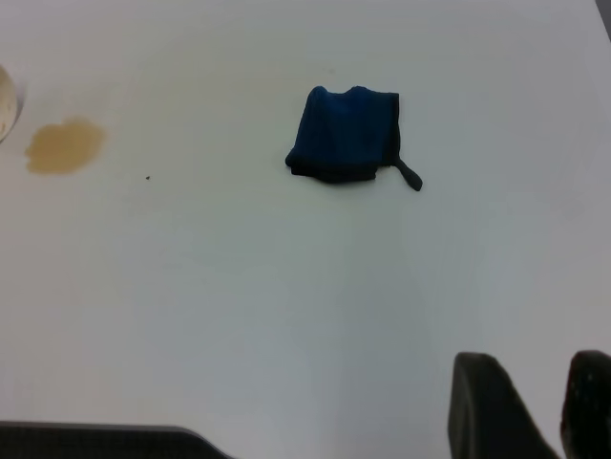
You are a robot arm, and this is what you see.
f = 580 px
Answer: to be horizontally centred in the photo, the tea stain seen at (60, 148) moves right.
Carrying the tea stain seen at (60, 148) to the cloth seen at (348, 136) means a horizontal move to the right in the frame.
